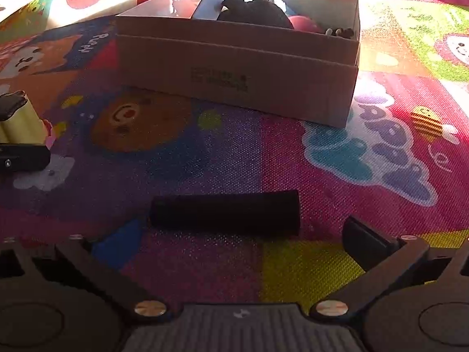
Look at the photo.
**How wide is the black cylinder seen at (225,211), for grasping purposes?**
Roughly 2.1 centimetres.

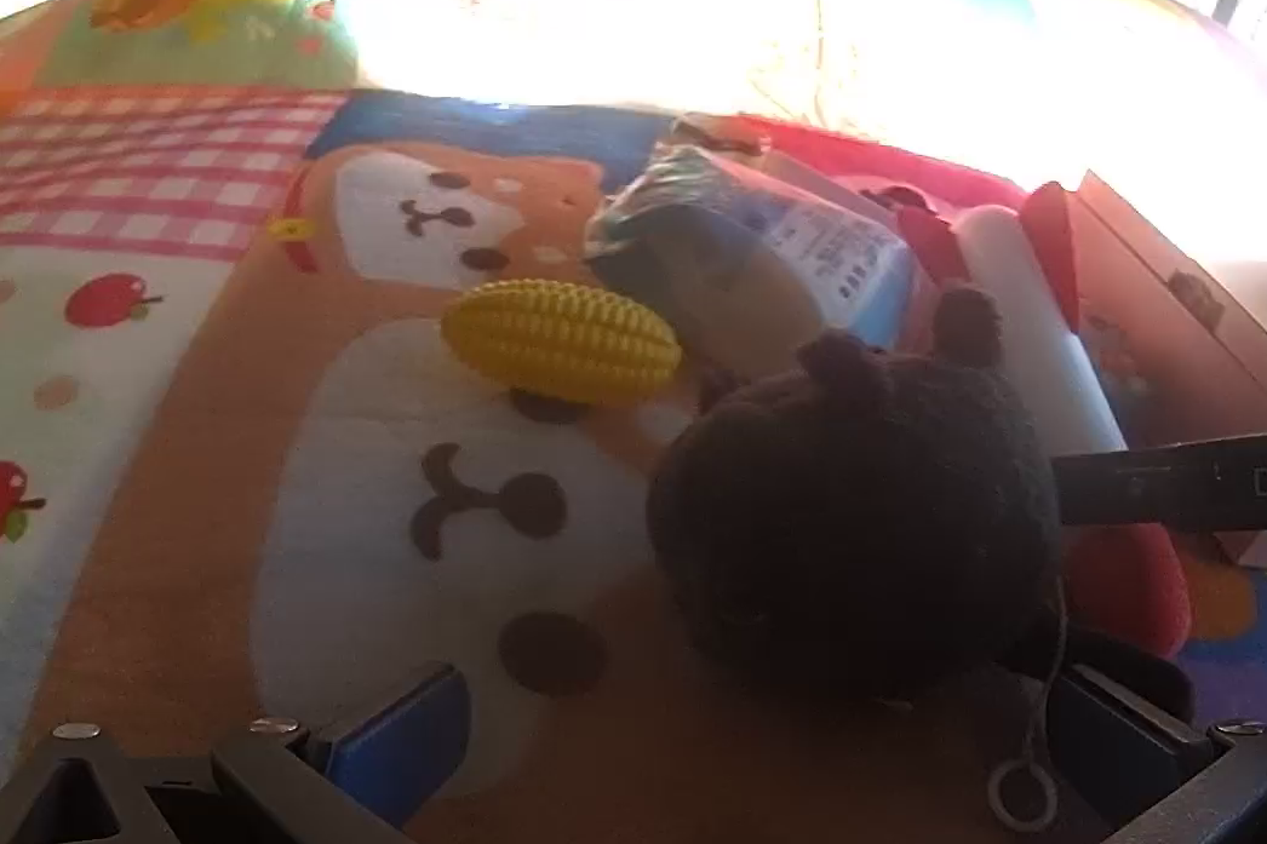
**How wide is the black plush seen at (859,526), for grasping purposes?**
Roughly 8.0 centimetres.

